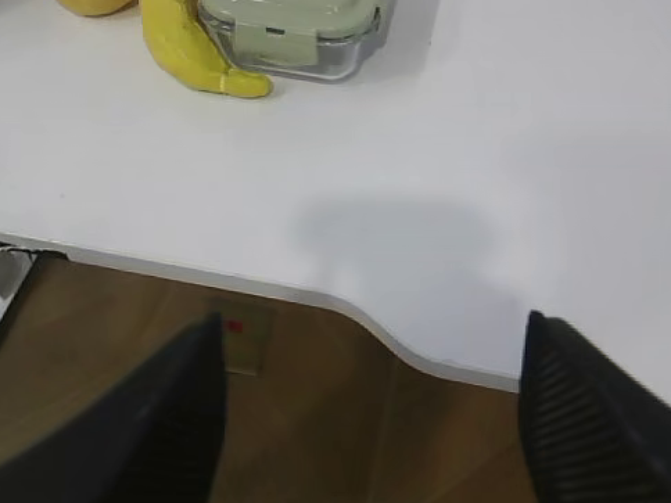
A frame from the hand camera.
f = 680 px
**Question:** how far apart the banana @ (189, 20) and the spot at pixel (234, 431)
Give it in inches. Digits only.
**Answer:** 35.8

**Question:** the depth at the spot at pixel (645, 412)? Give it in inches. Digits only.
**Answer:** 3.3

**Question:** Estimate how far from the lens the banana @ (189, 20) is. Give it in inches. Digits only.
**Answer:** 15.6

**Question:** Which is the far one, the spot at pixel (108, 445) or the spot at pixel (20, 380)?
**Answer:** spot at pixel (20, 380)

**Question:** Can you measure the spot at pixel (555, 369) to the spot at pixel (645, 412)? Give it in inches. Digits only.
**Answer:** 0.7

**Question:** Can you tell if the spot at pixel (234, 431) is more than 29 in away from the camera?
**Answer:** Yes

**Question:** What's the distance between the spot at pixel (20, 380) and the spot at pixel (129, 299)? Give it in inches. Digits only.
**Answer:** 8.5

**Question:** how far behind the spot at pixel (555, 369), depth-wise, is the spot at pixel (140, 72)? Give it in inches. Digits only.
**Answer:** 12.4

